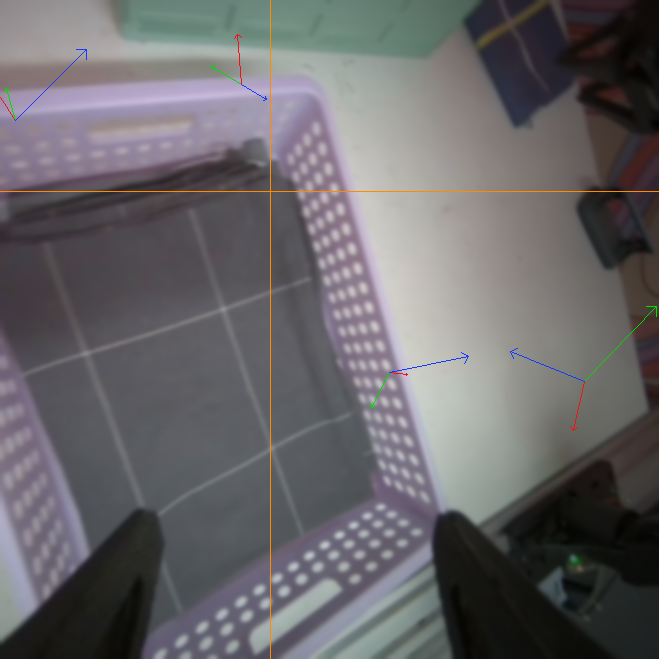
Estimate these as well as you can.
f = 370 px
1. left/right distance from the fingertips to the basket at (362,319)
The sideways correction needed to align the end effector with the basket at (362,319) is 0.053 m right.
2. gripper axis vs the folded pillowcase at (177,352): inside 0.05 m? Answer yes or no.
No.
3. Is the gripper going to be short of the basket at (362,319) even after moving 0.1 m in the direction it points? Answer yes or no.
Yes.
